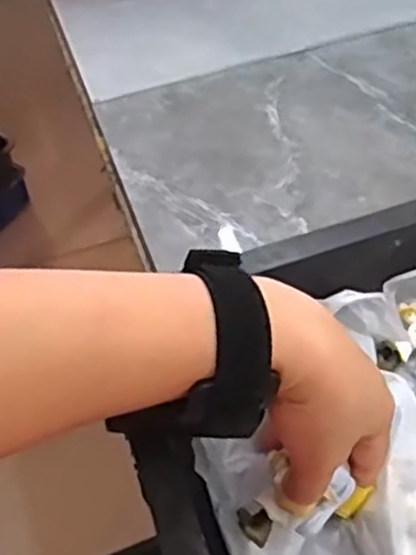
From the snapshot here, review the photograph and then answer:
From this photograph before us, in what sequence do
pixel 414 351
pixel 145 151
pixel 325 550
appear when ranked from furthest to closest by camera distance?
pixel 145 151, pixel 414 351, pixel 325 550

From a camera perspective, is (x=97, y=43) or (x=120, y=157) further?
(x=97, y=43)

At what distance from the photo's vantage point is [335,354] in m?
0.279

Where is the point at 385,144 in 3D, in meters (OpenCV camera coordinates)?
(0.139, -0.104, 0.554)

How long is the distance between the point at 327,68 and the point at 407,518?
0.389m

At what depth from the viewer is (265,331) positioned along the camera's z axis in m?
0.260

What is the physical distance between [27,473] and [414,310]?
1332 mm

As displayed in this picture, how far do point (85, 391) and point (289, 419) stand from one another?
3.43 inches

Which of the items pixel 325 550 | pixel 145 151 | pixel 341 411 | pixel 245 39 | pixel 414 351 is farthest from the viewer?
pixel 245 39

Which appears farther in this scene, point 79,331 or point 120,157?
point 120,157

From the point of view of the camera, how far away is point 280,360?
0.867 feet

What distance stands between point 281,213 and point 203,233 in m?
0.060

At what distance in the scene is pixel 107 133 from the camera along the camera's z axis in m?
0.582

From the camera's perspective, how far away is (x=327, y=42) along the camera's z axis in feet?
2.079

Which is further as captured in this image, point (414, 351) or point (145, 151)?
point (145, 151)

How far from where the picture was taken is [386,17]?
0.647 metres

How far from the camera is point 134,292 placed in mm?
254

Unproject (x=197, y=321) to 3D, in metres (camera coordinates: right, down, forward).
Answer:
(-0.003, 0.015, 0.252)

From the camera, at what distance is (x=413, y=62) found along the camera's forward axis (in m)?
0.611

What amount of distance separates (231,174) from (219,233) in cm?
5.8

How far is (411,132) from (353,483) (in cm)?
30.9

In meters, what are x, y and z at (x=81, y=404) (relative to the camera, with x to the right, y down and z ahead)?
(-0.042, 0.042, 0.247)

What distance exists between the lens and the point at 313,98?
591mm
